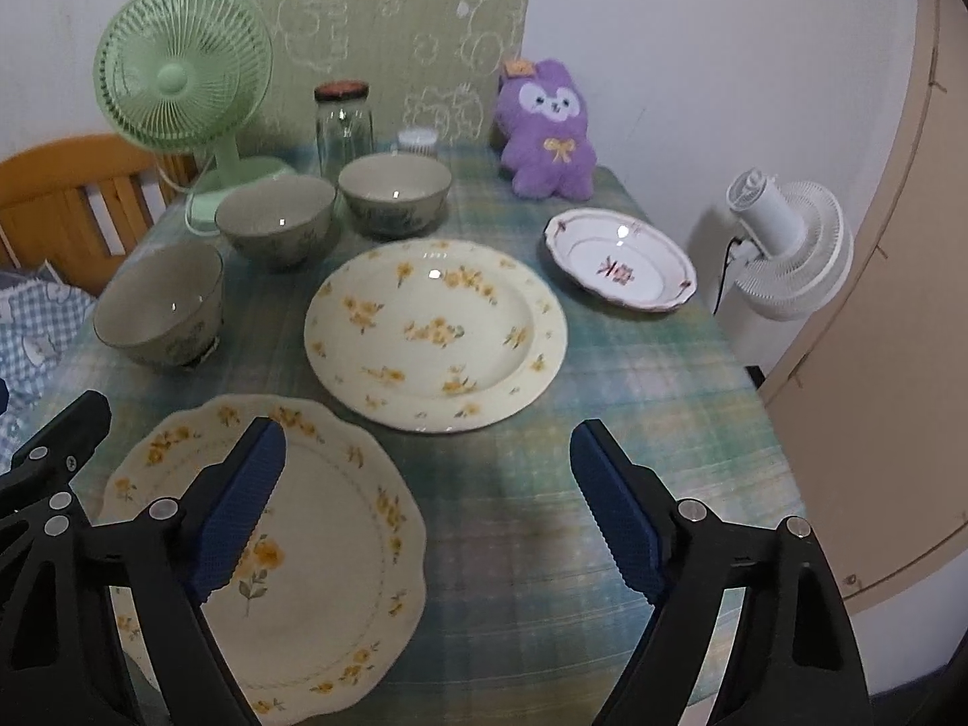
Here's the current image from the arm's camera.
Query: Which side edge of the image, right or left, would the green desk fan reach if pushed sideways along the longest route out?
Result: right
Query: Would sliding the purple plush toy a little leftward in the image bring it nearer to the green desk fan?
Result: yes
Query: For which would a laser rangefinder at the camera measure a longer light flight time: the green desk fan or the purple plush toy?
Result: the purple plush toy
Query: Suppose a lens blur is added that grows stronger with distance from the camera. Which of the green desk fan or the purple plush toy would be less blurred?
Result: the green desk fan
